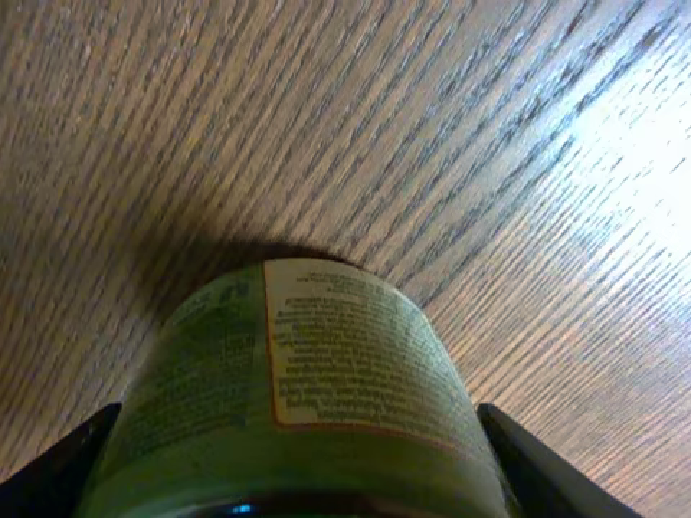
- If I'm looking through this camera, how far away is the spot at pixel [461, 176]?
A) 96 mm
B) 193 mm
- A
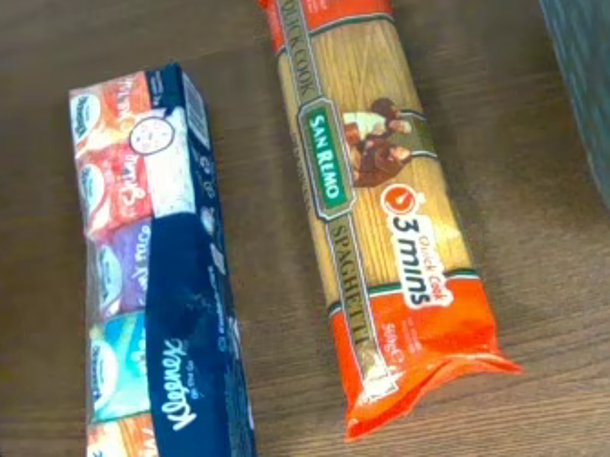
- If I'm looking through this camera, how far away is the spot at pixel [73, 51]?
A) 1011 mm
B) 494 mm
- B
